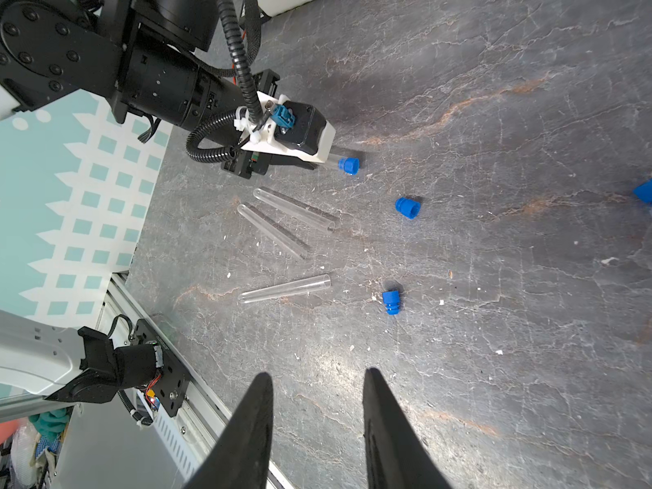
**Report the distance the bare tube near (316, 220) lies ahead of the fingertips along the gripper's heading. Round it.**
~0.25 m.

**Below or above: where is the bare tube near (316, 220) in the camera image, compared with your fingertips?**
Above.

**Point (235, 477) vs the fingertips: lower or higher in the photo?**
Lower.

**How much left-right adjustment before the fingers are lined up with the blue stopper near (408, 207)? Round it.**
0.09 m to the right.

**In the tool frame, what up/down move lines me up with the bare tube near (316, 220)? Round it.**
0.04 m down.

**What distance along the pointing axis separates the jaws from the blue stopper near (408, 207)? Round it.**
~0.19 m.

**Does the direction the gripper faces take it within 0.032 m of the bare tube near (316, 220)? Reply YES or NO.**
NO.

